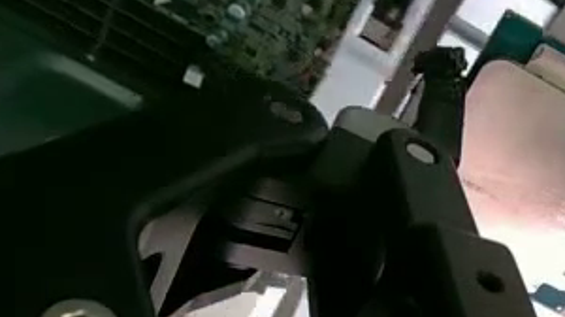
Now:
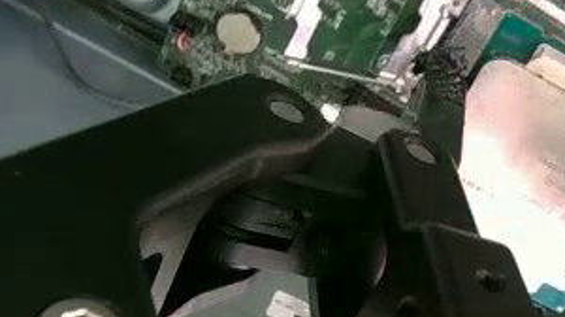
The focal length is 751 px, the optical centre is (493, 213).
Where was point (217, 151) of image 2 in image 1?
on the gripper
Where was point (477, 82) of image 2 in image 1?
moved
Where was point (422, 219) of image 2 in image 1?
on the gripper
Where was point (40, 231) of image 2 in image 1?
on the gripper
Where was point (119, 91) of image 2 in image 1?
out of view
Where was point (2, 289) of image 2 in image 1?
on the gripper
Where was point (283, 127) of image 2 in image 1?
on the gripper
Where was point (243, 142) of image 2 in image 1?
on the gripper
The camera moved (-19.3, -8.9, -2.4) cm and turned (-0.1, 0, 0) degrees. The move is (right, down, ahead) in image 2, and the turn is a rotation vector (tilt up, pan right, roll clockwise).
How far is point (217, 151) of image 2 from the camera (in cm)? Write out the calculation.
Match in image 1: it moves with the camera, so can't triangulate
Estimated depth ≈ 9.2 cm
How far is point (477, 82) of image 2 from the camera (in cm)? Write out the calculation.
Match in image 1: it moved, so can't triangulate
Estimated depth ≈ 13.6 cm
